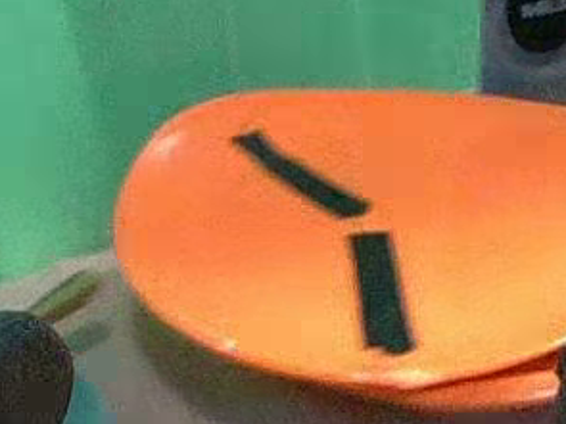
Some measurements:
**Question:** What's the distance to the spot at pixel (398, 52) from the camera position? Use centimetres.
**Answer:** 46.2 centimetres

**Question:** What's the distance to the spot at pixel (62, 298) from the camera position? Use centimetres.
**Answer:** 34.4 centimetres

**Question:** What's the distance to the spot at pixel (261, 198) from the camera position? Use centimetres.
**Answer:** 32.3 centimetres

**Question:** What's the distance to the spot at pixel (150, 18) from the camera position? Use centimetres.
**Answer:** 39.7 centimetres

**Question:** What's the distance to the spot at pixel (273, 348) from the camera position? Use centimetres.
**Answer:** 22.4 centimetres

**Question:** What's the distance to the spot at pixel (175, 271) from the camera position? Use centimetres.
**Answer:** 27.1 centimetres

